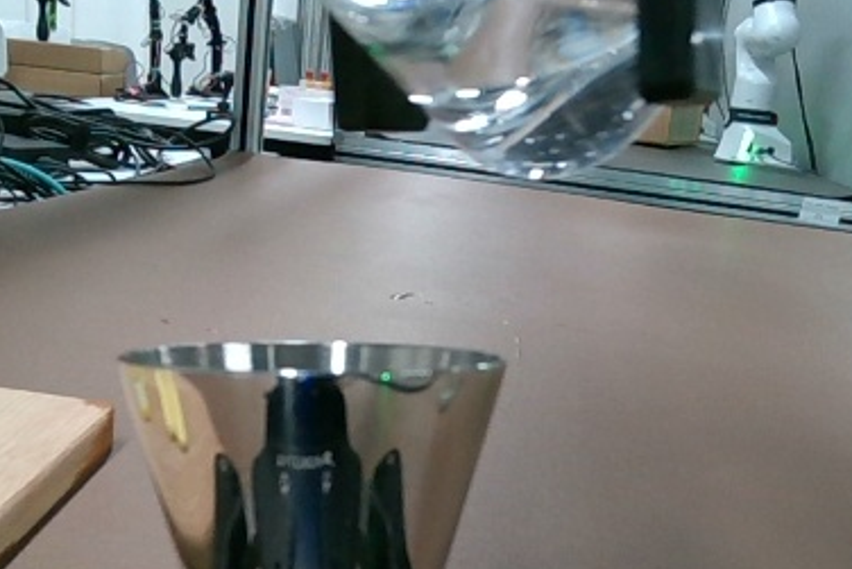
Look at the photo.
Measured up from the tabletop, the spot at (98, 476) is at 0.000 m.
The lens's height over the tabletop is 0.150 m.
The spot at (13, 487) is 0.016 m above the tabletop.
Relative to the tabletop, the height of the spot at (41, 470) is 0.016 m.
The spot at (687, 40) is 0.163 m above the tabletop.
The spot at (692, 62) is 0.158 m above the tabletop.
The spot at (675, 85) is 0.153 m above the tabletop.
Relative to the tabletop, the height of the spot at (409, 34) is 0.158 m.
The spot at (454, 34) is 0.159 m above the tabletop.
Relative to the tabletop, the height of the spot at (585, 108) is 0.145 m.
